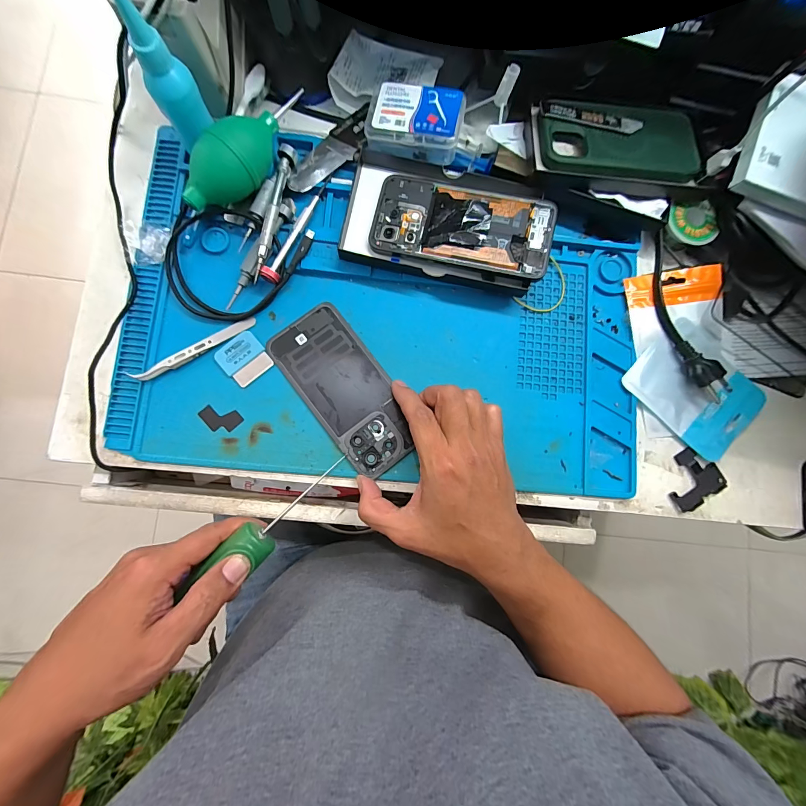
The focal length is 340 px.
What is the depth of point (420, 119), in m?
0.294
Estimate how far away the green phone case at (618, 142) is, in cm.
31.6
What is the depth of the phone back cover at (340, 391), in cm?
31.0
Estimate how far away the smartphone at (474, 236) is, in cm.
30.7
